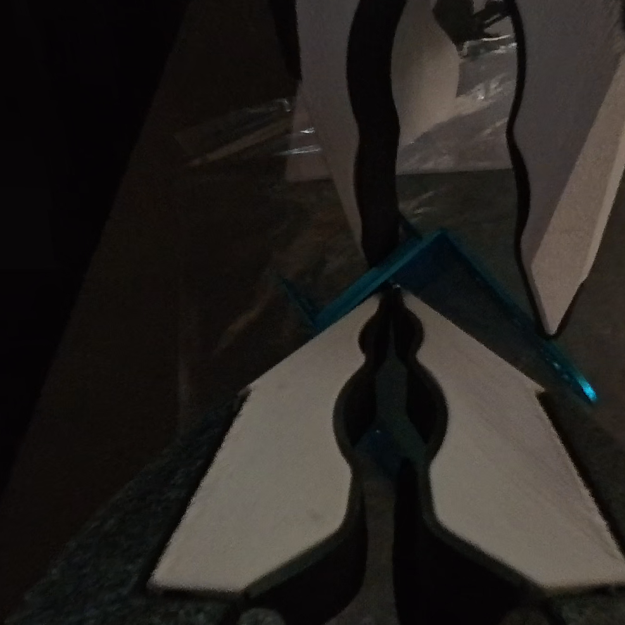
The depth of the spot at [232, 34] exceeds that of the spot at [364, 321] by 0.116 meters.
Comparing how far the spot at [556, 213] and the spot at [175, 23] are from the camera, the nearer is the spot at [556, 213].
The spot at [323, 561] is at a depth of 0.067 meters.
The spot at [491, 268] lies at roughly 0.160 meters from the camera.
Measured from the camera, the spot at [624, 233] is 0.144 meters away.
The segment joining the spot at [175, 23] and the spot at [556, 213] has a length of 0.219 meters.
